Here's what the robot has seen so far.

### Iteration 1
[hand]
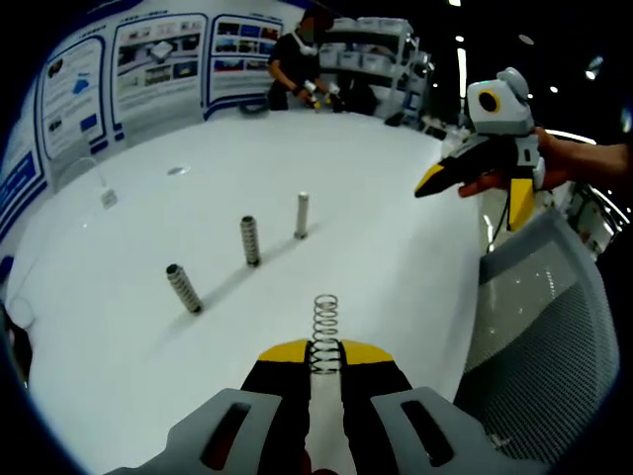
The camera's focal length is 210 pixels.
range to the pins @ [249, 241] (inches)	7.5

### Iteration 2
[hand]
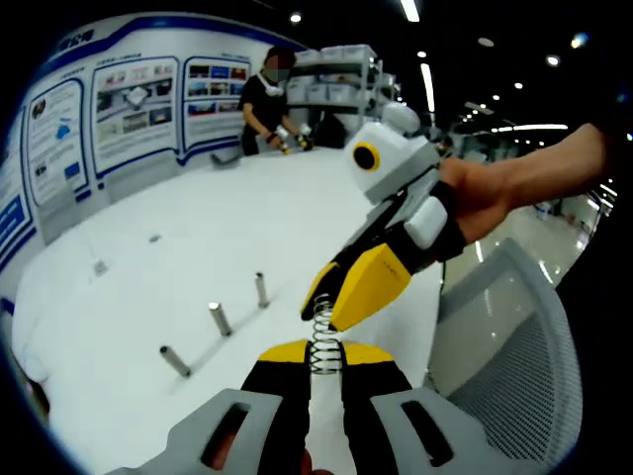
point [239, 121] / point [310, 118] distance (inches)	54.6
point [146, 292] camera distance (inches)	10.4
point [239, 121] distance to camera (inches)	85.1

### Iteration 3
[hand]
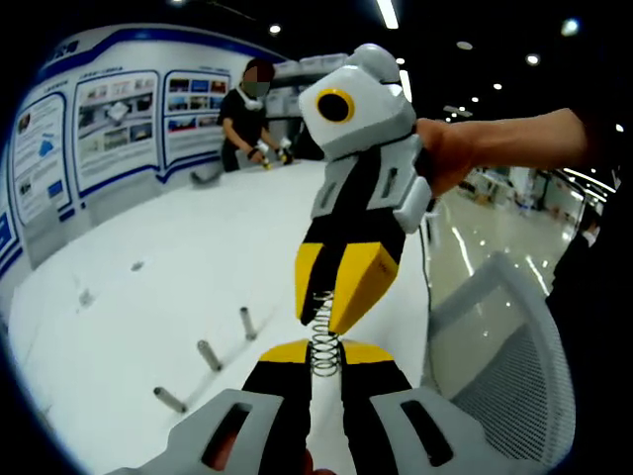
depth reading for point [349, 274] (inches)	3.8
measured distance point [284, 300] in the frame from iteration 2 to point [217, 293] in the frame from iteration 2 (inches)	4.1
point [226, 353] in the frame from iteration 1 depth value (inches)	5.5
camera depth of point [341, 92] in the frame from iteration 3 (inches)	4.2
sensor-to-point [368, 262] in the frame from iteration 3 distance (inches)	3.7
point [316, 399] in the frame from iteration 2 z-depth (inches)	6.9
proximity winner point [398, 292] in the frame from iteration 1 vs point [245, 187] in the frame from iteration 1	point [398, 292] in the frame from iteration 1
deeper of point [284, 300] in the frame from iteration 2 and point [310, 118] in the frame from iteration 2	point [310, 118] in the frame from iteration 2
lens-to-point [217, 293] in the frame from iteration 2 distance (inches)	11.4
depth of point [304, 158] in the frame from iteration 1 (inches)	18.3
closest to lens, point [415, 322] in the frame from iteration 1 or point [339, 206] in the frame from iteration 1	point [415, 322] in the frame from iteration 1
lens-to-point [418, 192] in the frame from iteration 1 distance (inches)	8.1
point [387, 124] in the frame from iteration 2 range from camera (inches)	6.1
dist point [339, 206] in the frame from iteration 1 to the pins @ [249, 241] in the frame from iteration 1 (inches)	6.6
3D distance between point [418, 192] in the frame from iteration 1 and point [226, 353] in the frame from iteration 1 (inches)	9.5
